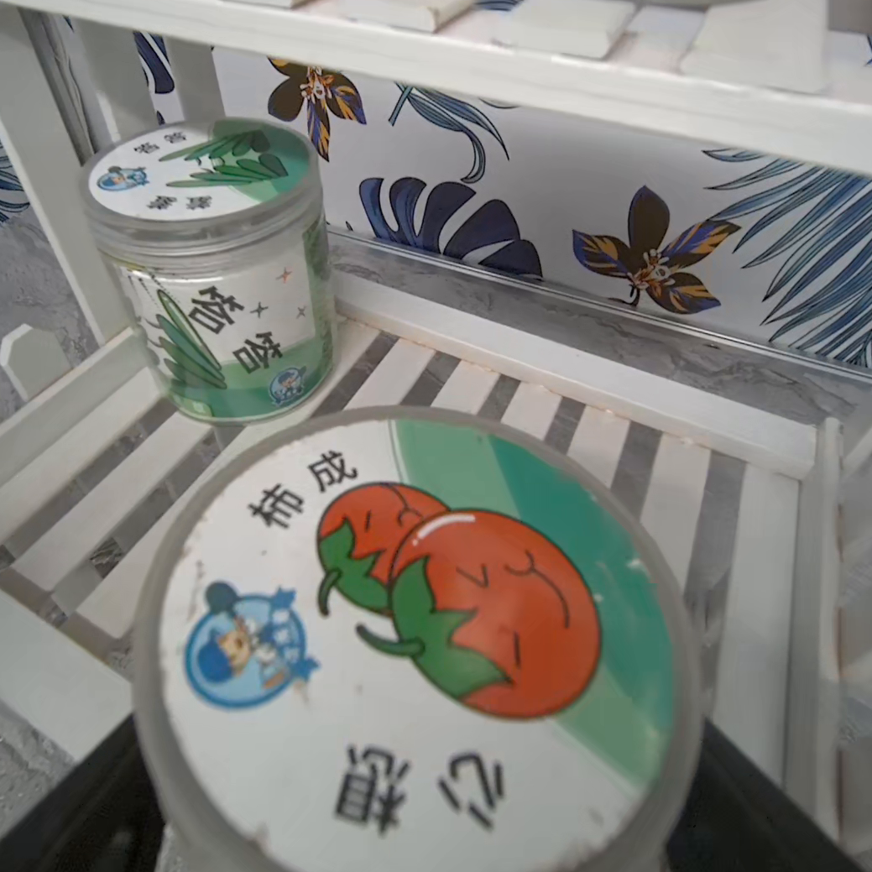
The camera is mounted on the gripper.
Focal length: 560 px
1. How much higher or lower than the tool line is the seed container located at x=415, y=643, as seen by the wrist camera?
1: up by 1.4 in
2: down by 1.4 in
1
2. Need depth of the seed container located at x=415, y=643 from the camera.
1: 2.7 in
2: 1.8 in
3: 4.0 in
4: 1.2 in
1
